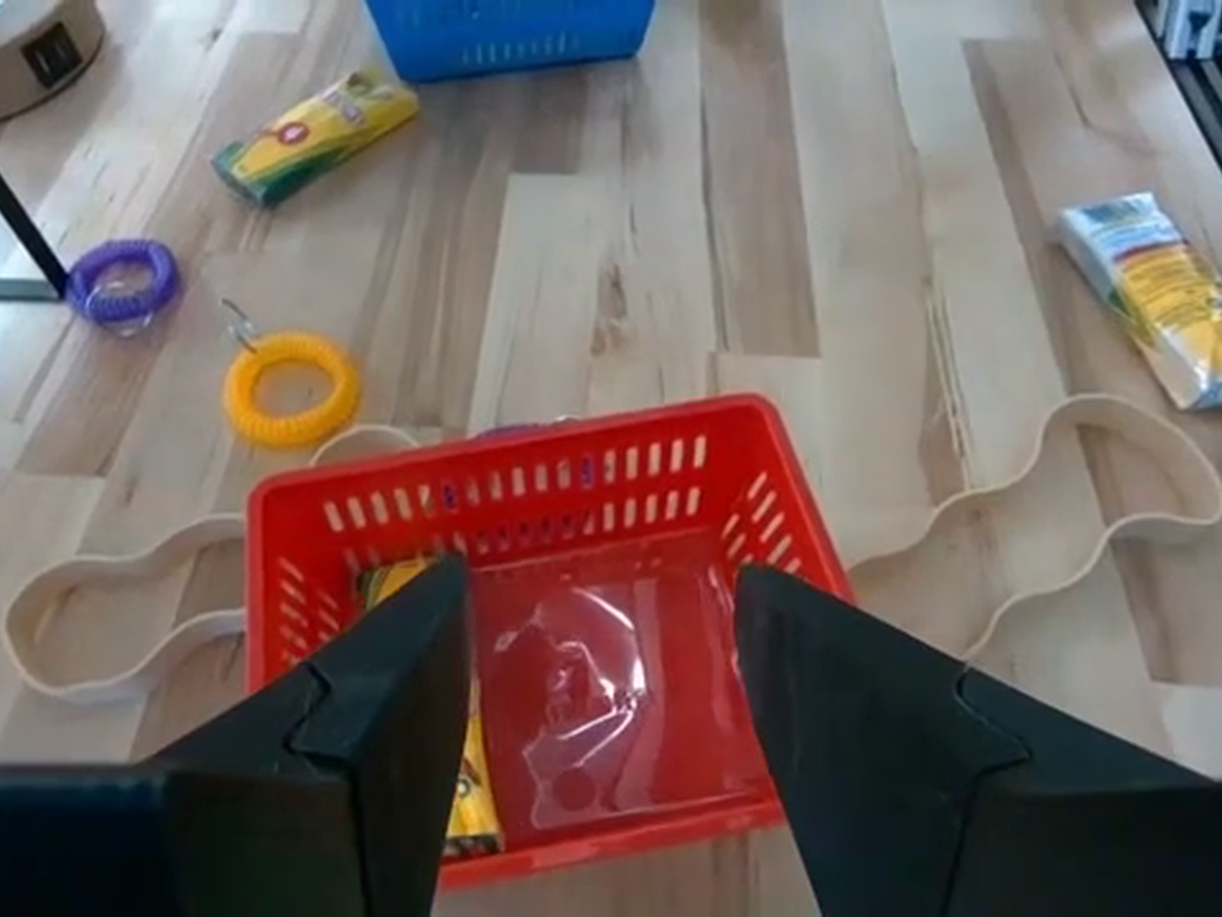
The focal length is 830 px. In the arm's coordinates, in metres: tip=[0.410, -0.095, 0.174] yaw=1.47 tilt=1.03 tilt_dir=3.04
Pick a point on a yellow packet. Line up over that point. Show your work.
Yellow packet: pixel (474, 811)
Spot straight below the gripper: (569, 841)
Error right in the picture: about -0.024 m
Error up in the picture: about 0.006 m
Picture right, in the arm's axes = (cos(yaw), sin(yaw)) = (cos(1.47), sin(1.47)) = (0.101, 0.995)
Picture up, in the arm's axes = (-sin(yaw), cos(yaw)) = (-0.995, 0.101)
Move = error right * picture right + error up * picture up = -0.024 * (0.101, 0.995) + 0.006 * (-0.995, 0.101) = (-0.008, -0.023) m
Target = tip + move = (0.410, -0.095) + (-0.008, -0.023) = (0.402, -0.118) m
Distance to move = sqrt((-0.008)^2 + (-0.023)^2) = 0.024 m
Lined up to begin with (within 0.02 m)? 0.024 >= 0.02, so no
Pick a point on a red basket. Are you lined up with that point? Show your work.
Red basket: pixel (548, 648)
Spot straight below the gripper: (569, 841)
Error right in the picture: about -0.004 m
Error up in the picture: about 0.065 m
Picture right, in the arm's axes = (cos(yaw), sin(yaw)) = (cos(1.47), sin(1.47)) = (0.101, 0.995)
Picture up, in the arm's axes = (-sin(yaw), cos(yaw)) = (-0.995, 0.101)
Move = error right * picture right + error up * picture up = -0.004 * (0.101, 0.995) + 0.065 * (-0.995, 0.101) = (-0.065, 0.003) m
Target = tip + move = (0.410, -0.095) + (-0.065, 0.003) = (0.345, -0.092) m
Distance to move = sqrt((-0.065)^2 + 0.003^2) = 0.065 m
Lined up (within 0.02 m)? 0.065 >= 0.02, so no
